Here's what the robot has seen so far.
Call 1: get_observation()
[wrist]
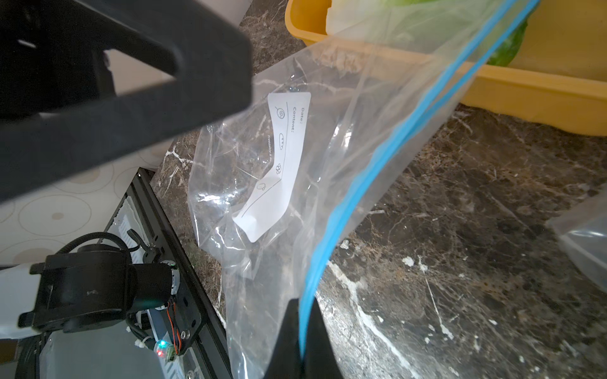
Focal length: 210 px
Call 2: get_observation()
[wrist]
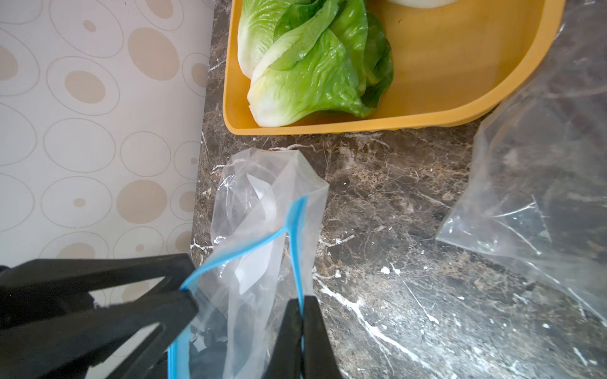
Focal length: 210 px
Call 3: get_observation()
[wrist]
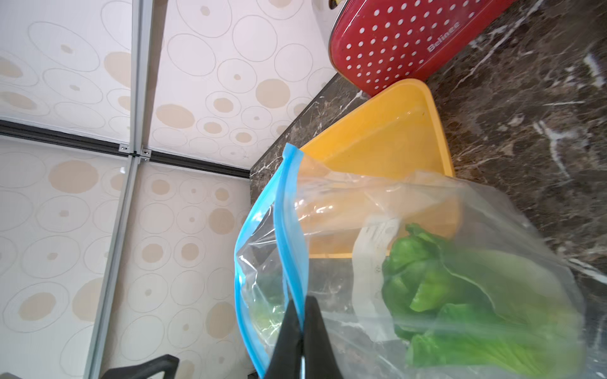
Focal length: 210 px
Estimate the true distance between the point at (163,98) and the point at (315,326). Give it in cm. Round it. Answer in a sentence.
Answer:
The segment joining the point at (163,98) and the point at (315,326) has a length of 72 cm.
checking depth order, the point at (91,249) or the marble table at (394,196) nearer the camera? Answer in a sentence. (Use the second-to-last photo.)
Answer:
Between the point at (91,249) and the marble table at (394,196), the one closer to the camera is the marble table at (394,196).
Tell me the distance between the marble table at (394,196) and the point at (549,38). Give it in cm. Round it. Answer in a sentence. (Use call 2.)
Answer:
The segment joining the marble table at (394,196) and the point at (549,38) has a length of 15 cm.
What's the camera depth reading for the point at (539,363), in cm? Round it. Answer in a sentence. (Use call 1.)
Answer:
From the lens, the point at (539,363) is about 15 cm away.
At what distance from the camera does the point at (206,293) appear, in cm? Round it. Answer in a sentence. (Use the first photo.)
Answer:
The point at (206,293) appears at a camera distance of 32 cm.
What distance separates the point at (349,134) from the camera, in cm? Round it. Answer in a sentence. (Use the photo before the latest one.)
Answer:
The camera's distance to the point at (349,134) comes out to 27 cm.
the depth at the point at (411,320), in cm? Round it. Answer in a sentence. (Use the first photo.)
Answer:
Looking through the camera, the point at (411,320) is about 19 cm away.
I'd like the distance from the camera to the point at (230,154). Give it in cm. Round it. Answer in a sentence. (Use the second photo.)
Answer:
The camera depth at the point at (230,154) is 45 cm.
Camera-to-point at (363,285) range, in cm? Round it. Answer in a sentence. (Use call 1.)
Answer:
The camera depth at the point at (363,285) is 21 cm.
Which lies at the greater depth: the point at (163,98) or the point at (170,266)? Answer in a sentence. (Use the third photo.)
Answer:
Between the point at (163,98) and the point at (170,266), the one lying at greater depth is the point at (170,266).
